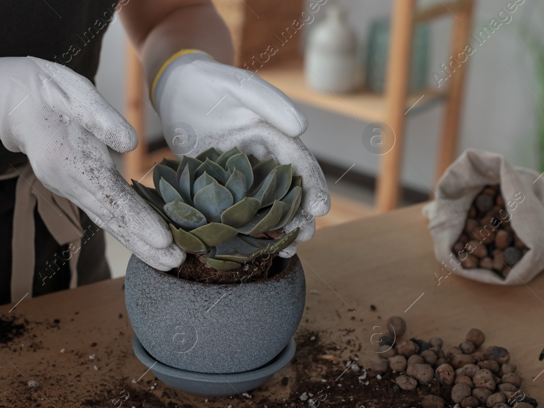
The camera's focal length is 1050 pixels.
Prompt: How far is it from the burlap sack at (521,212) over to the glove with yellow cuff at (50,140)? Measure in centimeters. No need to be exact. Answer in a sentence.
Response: My estimate is 41cm.

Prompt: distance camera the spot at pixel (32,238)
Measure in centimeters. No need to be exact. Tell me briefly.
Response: Roughly 92cm from the viewpoint.

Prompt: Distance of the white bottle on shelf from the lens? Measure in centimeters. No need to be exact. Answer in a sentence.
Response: It's roughly 180cm from the lens.

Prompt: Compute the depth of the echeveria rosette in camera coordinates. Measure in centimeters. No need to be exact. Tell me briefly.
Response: 72cm.

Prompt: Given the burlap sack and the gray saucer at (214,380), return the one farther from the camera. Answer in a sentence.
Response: The burlap sack is the more distant one.

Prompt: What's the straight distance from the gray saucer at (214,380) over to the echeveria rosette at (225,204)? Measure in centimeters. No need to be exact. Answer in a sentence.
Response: It's about 12cm.

